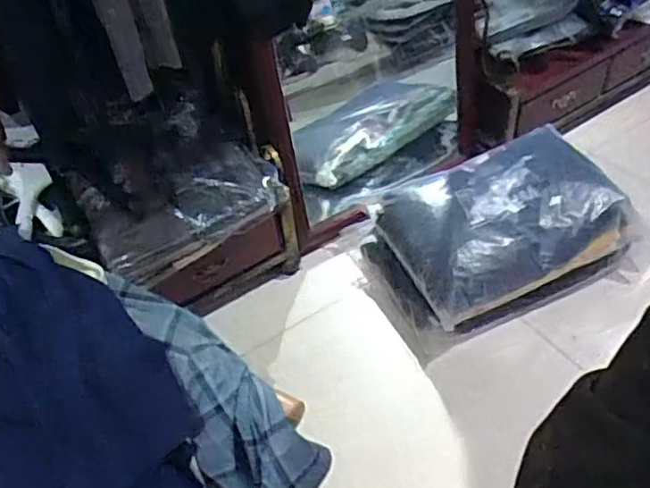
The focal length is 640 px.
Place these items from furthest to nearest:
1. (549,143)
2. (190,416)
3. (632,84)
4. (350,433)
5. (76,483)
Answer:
(632,84)
(549,143)
(350,433)
(190,416)
(76,483)

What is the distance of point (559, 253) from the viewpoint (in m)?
1.386

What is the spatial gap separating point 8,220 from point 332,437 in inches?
29.57

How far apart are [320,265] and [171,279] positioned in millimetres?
414

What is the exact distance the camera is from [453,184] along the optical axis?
1.461 meters

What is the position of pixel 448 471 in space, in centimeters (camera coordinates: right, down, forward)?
(23.3, 42.9, 122.2)

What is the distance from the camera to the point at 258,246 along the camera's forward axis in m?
1.476

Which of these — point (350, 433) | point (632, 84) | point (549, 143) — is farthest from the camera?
point (632, 84)

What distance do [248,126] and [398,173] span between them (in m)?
0.527

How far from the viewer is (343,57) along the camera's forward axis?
253.6 centimetres

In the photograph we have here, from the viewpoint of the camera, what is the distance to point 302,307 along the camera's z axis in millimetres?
1538

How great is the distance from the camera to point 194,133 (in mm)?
1325

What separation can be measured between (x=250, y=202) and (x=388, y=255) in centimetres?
35.3

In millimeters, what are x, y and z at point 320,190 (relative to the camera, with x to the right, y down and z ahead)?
(-13, -139, 1690)

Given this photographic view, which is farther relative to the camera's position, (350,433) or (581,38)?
(581,38)

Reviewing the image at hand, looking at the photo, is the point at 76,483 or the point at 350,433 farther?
the point at 350,433

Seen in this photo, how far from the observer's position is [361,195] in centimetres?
172.3

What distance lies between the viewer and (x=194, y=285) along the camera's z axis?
139.8cm

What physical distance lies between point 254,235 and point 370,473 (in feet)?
1.845

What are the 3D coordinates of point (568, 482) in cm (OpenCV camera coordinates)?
(12.2, 12.0, 32.6)

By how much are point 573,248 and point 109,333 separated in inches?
44.74

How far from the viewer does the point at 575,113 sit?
1.771 metres

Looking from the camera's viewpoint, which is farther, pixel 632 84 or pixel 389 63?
pixel 389 63
